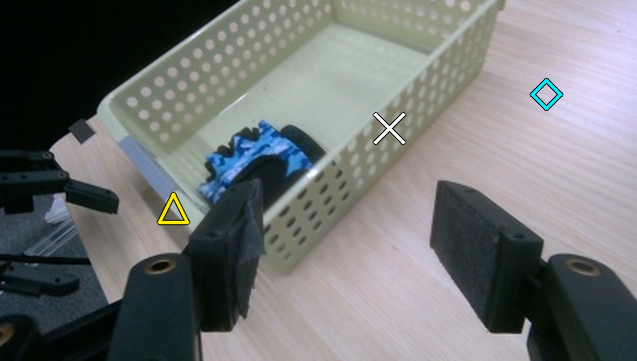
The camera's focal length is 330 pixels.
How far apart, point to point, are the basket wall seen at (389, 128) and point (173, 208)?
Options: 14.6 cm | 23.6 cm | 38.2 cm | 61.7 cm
14.6 cm
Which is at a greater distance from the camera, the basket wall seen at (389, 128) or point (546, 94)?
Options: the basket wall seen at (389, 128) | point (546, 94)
point (546, 94)
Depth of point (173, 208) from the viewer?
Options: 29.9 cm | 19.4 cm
19.4 cm
